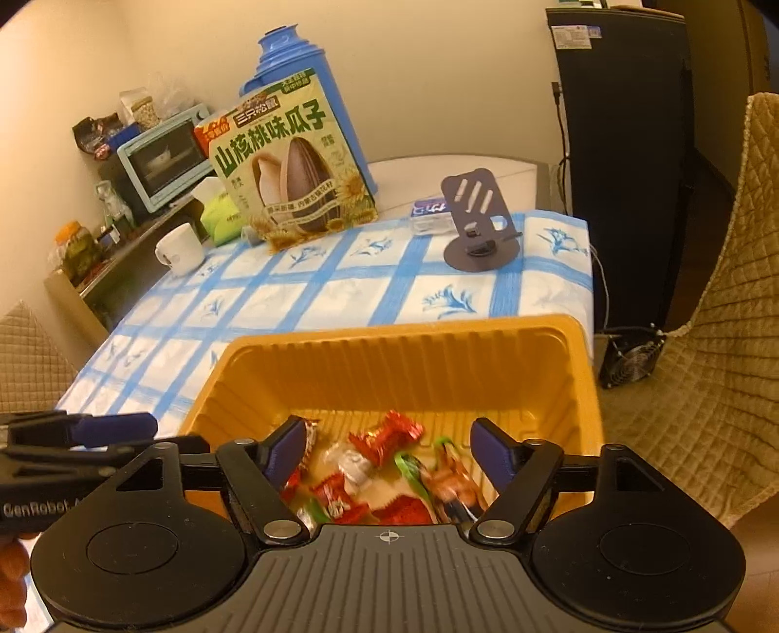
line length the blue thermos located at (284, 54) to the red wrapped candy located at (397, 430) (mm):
584
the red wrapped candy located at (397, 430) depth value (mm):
250
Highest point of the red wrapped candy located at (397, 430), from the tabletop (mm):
23
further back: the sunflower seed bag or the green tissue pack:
green tissue pack
